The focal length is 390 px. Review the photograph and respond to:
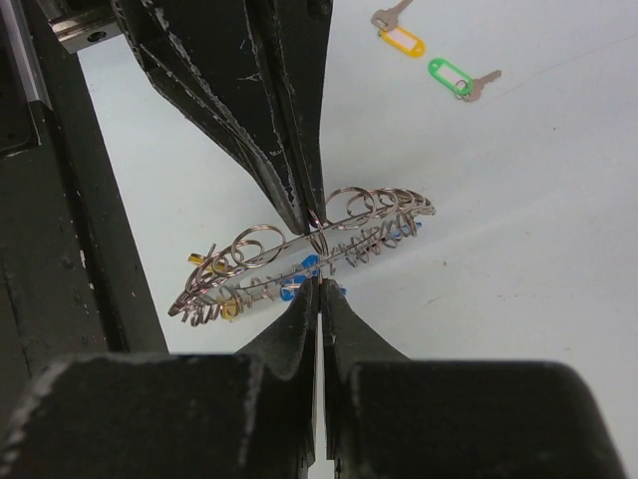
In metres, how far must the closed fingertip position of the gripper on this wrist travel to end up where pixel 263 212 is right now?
0.21

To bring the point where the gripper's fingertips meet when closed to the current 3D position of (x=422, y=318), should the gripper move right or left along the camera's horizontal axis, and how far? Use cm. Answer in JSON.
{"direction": "right", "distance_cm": 8.7}

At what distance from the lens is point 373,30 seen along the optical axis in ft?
1.27

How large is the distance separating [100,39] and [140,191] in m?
0.24

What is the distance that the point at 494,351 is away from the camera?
34.0cm

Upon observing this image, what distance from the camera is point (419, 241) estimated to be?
35.3cm

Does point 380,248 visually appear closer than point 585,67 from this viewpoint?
Yes

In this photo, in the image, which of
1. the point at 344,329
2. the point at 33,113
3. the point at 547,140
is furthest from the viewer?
the point at 547,140

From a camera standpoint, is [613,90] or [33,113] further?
[613,90]

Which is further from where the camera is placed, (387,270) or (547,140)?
(547,140)

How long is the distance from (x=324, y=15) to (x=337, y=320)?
0.08 metres

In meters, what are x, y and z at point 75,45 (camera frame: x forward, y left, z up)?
(0.122, 0.078, 0.062)

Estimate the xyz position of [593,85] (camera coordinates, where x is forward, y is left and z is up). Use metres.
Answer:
(0.399, -0.280, 0.162)

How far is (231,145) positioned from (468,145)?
29.2 centimetres

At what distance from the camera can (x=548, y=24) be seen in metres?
0.41

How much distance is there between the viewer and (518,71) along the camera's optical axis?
1.294 feet

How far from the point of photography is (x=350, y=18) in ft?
1.27

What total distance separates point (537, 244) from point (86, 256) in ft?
1.32

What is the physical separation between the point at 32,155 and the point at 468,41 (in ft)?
1.40

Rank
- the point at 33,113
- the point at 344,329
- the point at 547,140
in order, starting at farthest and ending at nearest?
the point at 547,140 → the point at 33,113 → the point at 344,329

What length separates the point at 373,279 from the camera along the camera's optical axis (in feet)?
1.13

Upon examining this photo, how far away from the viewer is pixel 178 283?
1.081ft

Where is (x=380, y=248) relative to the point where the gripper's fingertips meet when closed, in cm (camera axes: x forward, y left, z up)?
(19.5, -5.1, 1.1)

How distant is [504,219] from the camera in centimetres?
36.4

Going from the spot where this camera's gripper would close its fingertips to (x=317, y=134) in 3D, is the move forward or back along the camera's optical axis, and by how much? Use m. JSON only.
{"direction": "back", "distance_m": 0.025}

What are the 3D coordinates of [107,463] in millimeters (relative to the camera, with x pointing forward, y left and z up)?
(29, 17, -17)

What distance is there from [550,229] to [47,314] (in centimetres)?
44.8
